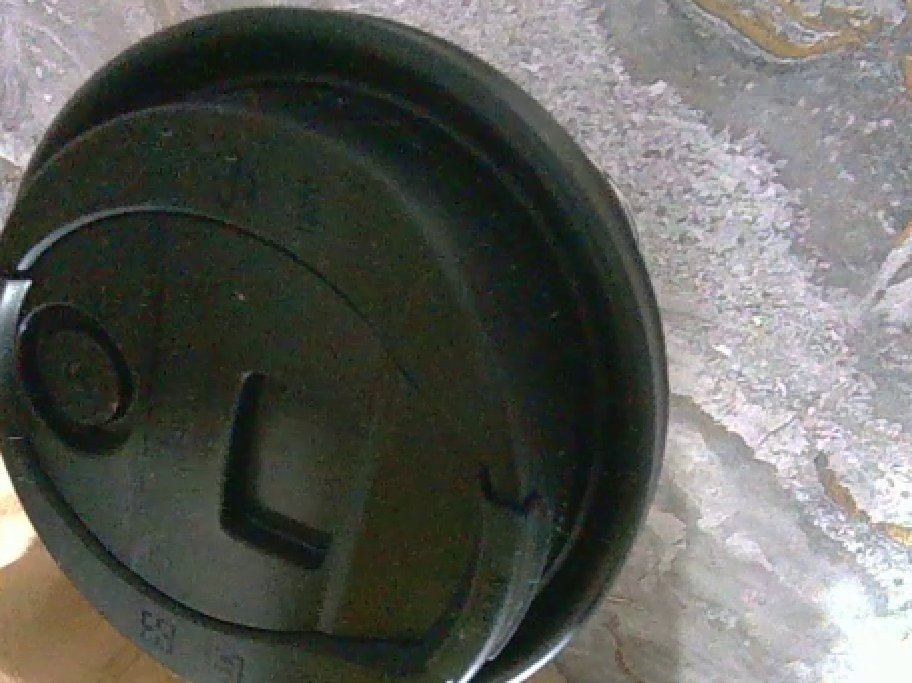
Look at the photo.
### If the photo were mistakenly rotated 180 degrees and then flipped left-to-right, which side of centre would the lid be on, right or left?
Left.

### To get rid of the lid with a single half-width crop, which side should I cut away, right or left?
Left.

